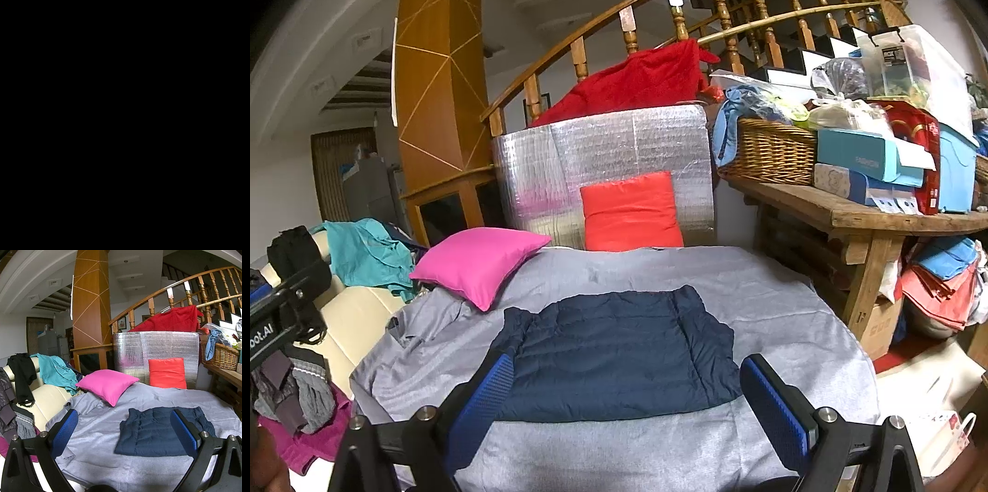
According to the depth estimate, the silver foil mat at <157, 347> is one hundred twenty-three centimetres from the camera.
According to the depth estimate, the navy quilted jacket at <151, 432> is forty-three centimetres from the camera.
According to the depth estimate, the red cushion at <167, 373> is one hundred twelve centimetres from the camera.
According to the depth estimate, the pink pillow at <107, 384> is eighty-three centimetres from the camera.
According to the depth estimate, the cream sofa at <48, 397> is sixty-eight centimetres from the camera.
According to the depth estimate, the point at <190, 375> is one hundred seventeen centimetres from the camera.
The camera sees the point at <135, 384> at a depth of one hundred two centimetres.
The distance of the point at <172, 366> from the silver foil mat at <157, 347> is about twenty-seven centimetres.
